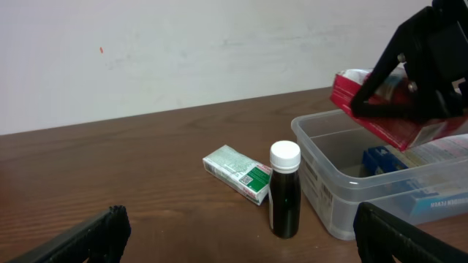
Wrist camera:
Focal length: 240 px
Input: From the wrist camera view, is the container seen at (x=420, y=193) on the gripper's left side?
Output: No
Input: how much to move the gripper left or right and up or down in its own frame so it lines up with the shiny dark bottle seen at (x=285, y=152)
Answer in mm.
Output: Right 48 millimeters / down 46 millimeters
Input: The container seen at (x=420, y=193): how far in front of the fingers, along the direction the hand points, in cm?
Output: About 10.9 centimeters
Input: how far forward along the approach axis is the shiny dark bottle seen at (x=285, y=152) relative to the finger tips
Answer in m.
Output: About 0.126 meters
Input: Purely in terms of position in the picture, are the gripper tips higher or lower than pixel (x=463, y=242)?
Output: Higher
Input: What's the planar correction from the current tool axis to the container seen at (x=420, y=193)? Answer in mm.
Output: Right 180 millimeters / down 83 millimeters
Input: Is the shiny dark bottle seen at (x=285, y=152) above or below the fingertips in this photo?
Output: Above
